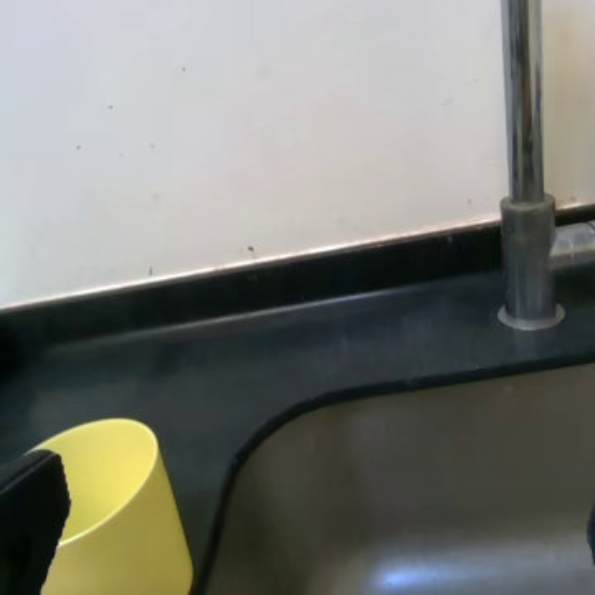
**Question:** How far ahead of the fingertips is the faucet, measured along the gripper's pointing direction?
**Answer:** 0.288 m.

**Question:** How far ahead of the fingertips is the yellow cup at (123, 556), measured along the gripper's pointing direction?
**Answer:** 0.065 m.

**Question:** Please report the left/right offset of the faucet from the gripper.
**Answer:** Right 0.148 m.

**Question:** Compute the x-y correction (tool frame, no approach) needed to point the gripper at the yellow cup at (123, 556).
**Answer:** Left 0.080 m, down 0.107 m.

